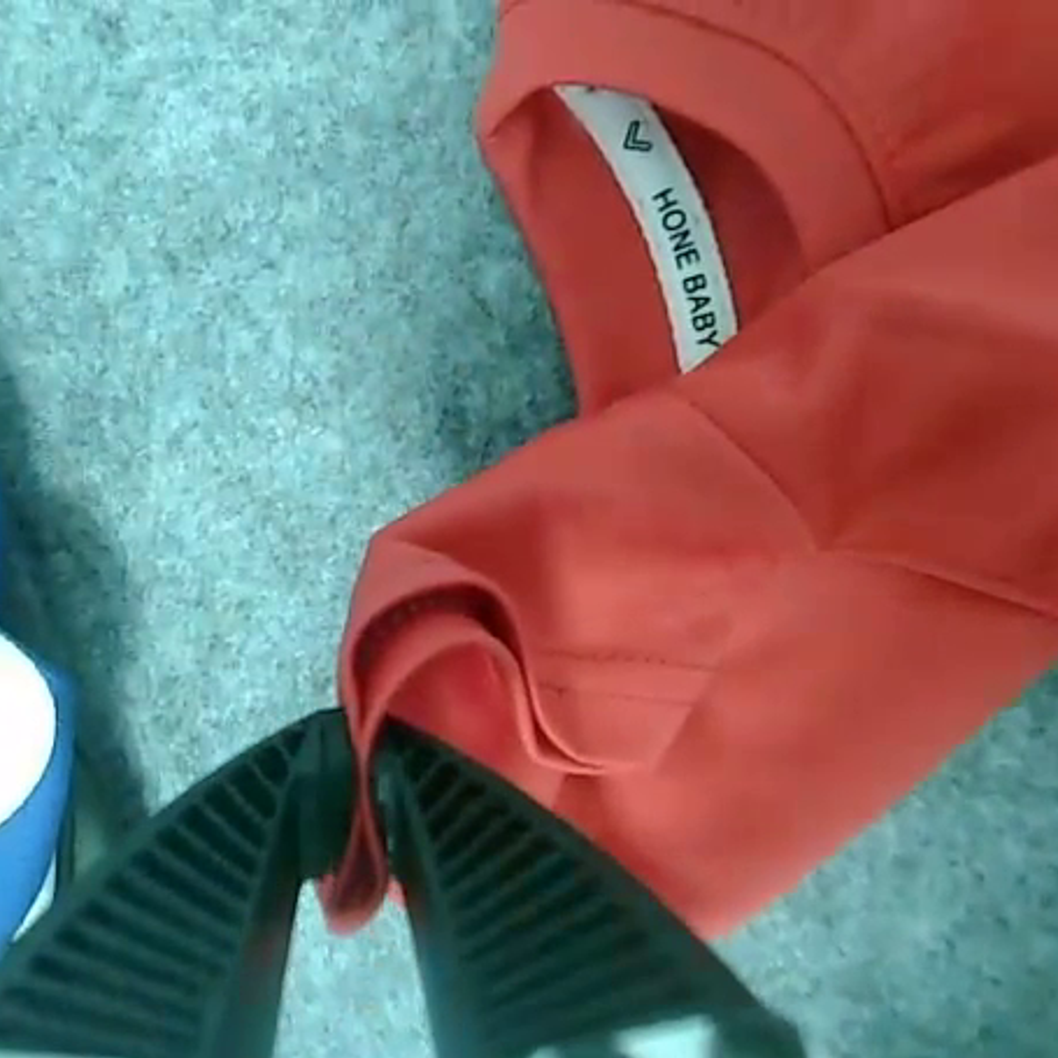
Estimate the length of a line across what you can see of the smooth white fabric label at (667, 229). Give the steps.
Real size ≈ 4.3 cm
Endpoints: (605, 91), (720, 346)
Size in the image = √((720 − 605)² + (346 − 91)²) = 280 px
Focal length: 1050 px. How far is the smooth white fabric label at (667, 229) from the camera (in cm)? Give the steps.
Distance = focal length × real size ÷ size in the image = 1050 × 4.3 ÷ 280 = 16.1 cm
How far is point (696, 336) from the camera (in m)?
0.167
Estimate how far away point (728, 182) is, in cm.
16.4
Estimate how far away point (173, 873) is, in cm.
9.9
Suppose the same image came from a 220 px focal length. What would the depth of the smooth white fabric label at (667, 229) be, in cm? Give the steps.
Distance = focal length × real size ÷ size in the image = 220 × 4.3 ÷ 280 = 3.4 cm
